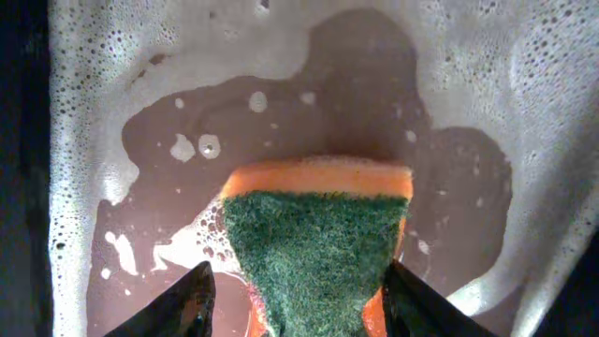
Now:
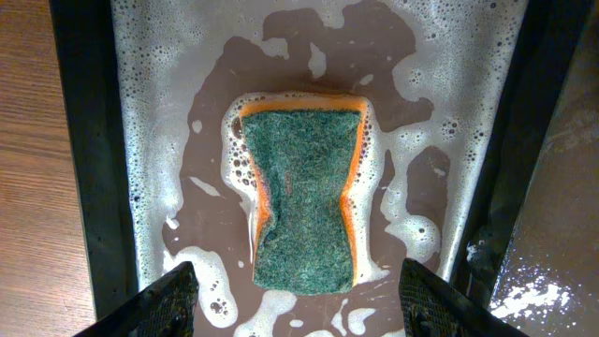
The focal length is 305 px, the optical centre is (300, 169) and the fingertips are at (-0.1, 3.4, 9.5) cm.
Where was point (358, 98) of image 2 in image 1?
[400, 169]
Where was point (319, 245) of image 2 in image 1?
out of view
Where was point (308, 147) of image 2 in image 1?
[324, 253]
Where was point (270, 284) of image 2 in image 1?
out of view
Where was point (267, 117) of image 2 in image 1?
[261, 203]
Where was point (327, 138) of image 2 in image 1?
[354, 242]
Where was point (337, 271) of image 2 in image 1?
out of view
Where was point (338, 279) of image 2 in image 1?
out of view
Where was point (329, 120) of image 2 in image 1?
[359, 216]
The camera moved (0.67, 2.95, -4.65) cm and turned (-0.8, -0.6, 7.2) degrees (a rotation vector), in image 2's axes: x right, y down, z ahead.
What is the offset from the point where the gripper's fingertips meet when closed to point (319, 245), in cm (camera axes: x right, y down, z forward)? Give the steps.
In image 1: out of view, so can't triangulate
Depth by eye ≈ 14.2 cm
Right of the camera = (x - centre x) × depth / focal length = (319 - 300) × 14.2 / 305 = 0.9 cm
Down from the camera = (y - centre y) × depth / focal length = (245 - 169) × 14.2 / 305 = 3.5 cm
From the fingertips = (right, down, depth) - fingertips = (0.9, 3.5, 14.2) - (-0.1, 3.4, 9.5) = (1.0, 0.1, 4.7) cm
Between the fingers? no
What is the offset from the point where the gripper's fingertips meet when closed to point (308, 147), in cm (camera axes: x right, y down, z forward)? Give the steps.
In image 1: (324, 253)
Lens distortion: small
With the camera's turn undone = (324, 253) rotated by (0.8, 0.6, -7.2) degrees = (337, 245)
Shift in y = 245 - 147 = 98 px
Pixels from centre = 245 - 169 = 76 px
Depth = (focal length × move down - pixels from centre × move ahead) / shift = (305 × 2.95 - 76 × (-4.65)) / 98 = (899.75 - (-353.4)) / 98 = 1253.15 / 98 = 12.8 cm
Right of the camera = (x - centre x) × depth / focal length = (308 - 300) × 12.8 / 305 = 0.3 cm
Down from the camera = (y - centre y) × depth / focal length = (147 - 169) × 12.8 / 305 = -0.9 cm
From the fingertips = (right, down, depth) - fingertips = (0.3, -0.9, 12.8) - (-0.1, 3.4, 9.5) = (0.4, -4.3, 3.3) cm
Between the fingers? no
